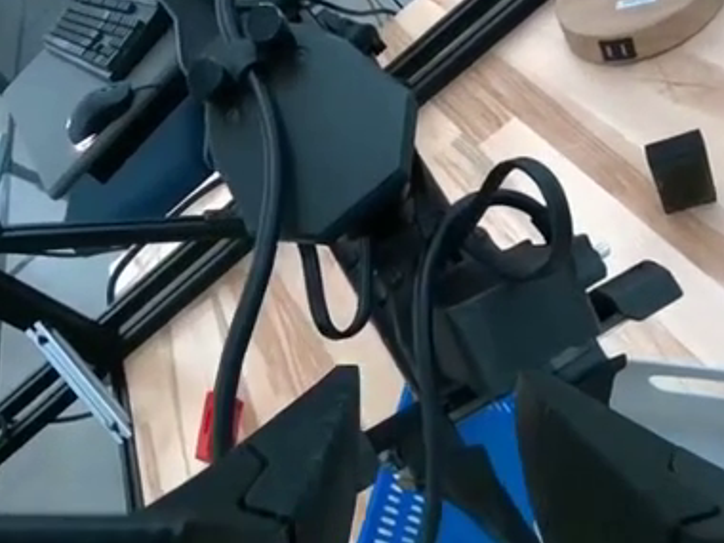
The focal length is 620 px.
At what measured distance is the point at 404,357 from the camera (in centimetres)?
25.0

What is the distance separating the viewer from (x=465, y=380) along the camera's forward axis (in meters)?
0.22

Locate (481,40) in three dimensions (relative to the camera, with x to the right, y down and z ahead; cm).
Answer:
(12.5, -24.1, 64.6)

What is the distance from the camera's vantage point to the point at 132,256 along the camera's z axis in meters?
0.82

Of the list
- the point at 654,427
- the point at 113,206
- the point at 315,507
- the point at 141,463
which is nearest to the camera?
the point at 315,507

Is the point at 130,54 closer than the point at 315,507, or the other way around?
the point at 315,507

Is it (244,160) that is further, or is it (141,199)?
(141,199)

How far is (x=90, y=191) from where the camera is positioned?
1.08m

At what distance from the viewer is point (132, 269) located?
31.58 inches

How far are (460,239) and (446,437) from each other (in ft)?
0.24

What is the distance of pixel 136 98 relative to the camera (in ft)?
3.05

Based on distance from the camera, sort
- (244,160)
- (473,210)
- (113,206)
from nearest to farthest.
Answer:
(244,160)
(473,210)
(113,206)

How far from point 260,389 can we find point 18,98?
103.9 centimetres

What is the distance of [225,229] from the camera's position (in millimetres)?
669

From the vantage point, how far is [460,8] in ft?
2.24

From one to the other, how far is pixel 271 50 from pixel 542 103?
429 mm

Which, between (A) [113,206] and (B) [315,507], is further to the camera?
(A) [113,206]

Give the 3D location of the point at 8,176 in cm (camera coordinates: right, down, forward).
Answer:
(-98.9, -26.6, 175.8)

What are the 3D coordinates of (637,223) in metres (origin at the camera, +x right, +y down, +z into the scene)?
(0.205, -0.035, 0.453)

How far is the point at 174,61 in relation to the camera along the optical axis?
3.046 feet

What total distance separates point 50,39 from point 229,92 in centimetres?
128.7

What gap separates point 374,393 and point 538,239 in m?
0.18

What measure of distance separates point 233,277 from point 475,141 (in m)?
0.30
